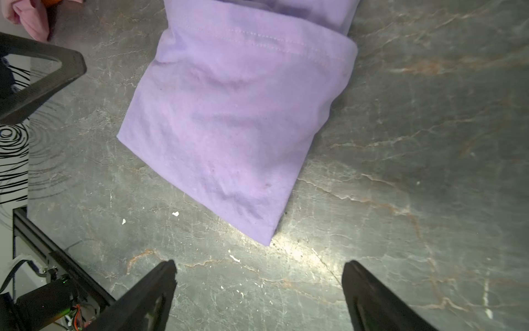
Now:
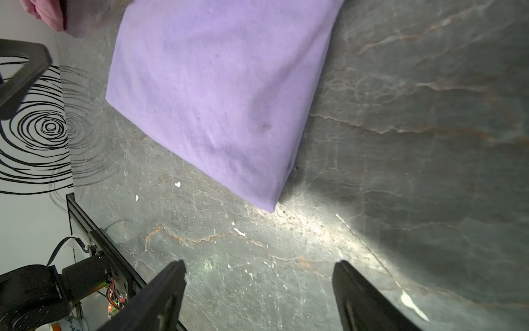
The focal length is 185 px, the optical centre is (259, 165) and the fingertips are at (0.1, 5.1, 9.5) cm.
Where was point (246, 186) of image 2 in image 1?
[249, 225]
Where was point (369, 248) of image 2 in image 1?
[332, 272]
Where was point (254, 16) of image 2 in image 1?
[266, 116]
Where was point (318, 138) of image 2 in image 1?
[302, 195]
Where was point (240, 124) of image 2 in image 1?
[249, 182]
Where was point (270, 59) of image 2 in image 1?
[277, 147]
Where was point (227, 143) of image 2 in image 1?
[236, 192]
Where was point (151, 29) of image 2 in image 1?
[180, 100]
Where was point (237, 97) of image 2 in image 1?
[250, 164]
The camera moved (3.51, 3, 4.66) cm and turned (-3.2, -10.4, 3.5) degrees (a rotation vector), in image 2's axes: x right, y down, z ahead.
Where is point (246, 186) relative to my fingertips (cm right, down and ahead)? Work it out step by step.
Match in image 1: (249, 225)
Lens distortion: small
Without the rotation = (249, 225) rotated by (3.2, 10.4, -3.5) degrees = (286, 214)
Parallax in x = 286 - 246 = 40 px
Pixels from centre = 286 - 259 = 27 px
Depth = (focal length * move right - pixels from centre * move ahead) / parallax = (185 * 3.51 - 27 * 4.66) / 40 = (649.35 - 125.82) / 40 = 523.53 / 40 = 13.1 cm
Right of the camera = (x - centre x) * depth / focal length = (246 - 259) * 13.1 / 185 = -0.9 cm
Down from the camera = (y - centre y) * depth / focal length = (186 - 165) * 13.1 / 185 = 1.5 cm
Offset = (right, down, depth) - fingertips = (-0.9, 1.5, 13.1) - (0.1, 5.1, 9.5) = (-1.0, -3.6, 3.6) cm
Would closing now pinch that exact spot? no
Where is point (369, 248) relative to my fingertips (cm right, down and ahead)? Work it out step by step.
Match in image 1: (332, 272)
Lens distortion: small, but non-square pixels can throw off triangulation
Estimated depth ≈ 11.2 cm
Right of the camera ≈ 6.7 cm
Down from the camera ≈ 4.7 cm
Offset = (right, down, depth) - fingertips = (6.7, 4.7, 11.2) - (0.1, 5.1, 9.5) = (6.6, -0.4, 1.7) cm
Would closing now pinch that exact spot? no
